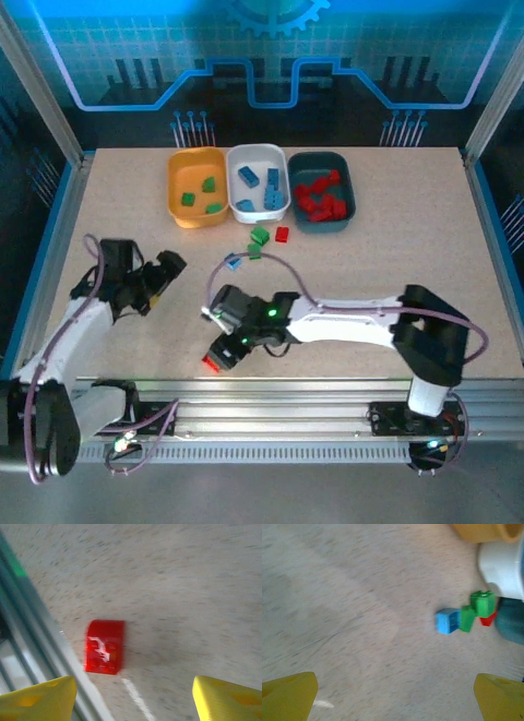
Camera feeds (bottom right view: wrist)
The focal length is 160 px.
- Does the TCP fall short of the teal tray located at 510,625 after 4.2 inches along its heading?
a: No
b: Yes
- b
- Report the horizontal and vertical correction that brings the gripper in line with the white tray located at 503,573.
a: 7 inches left / 1 inch down
b: 7 inches right / 1 inch up
c: 7 inches right / 1 inch down
d: 7 inches left / 1 inch up
- b
- How far away along the pointing direction is the white tray located at 503,573 from the gripper fingertips?
a: 18 inches
b: 12 inches
c: 8 inches
- c
- How far do I need to slide sideways to line up with the teal tray located at 510,625?
a: 10 inches right
b: 10 inches left
- a
